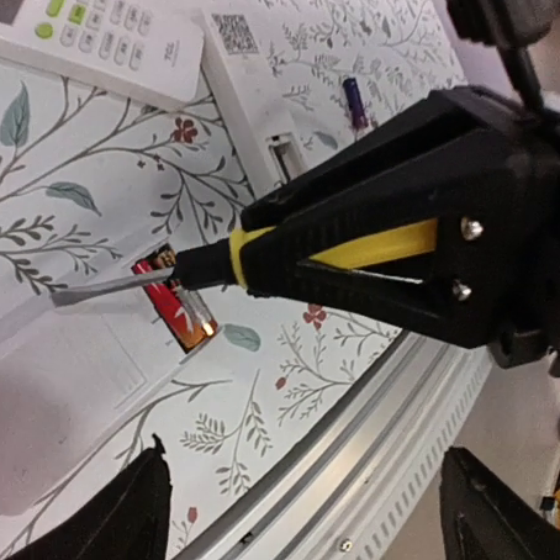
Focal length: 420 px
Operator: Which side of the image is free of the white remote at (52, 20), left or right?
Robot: right
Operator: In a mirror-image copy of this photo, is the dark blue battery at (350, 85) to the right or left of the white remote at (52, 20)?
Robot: left
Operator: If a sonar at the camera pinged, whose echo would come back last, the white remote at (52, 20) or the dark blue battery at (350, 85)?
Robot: the dark blue battery
